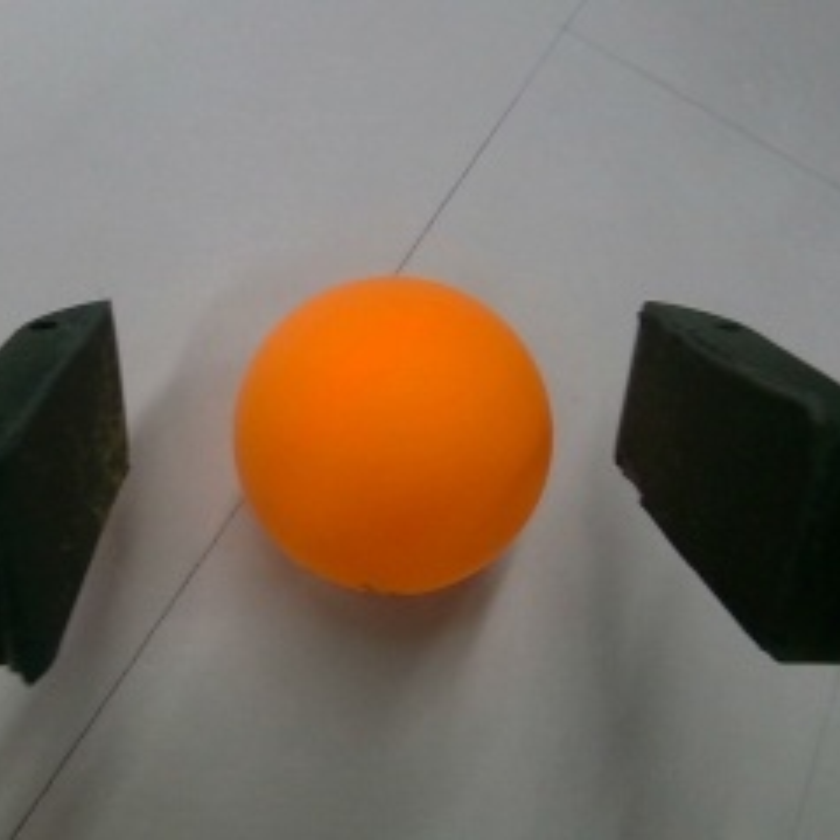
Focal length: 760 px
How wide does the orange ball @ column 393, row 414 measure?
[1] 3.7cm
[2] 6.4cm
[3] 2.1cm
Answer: [1] 3.7cm
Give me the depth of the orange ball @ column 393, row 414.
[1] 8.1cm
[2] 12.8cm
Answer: [1] 8.1cm
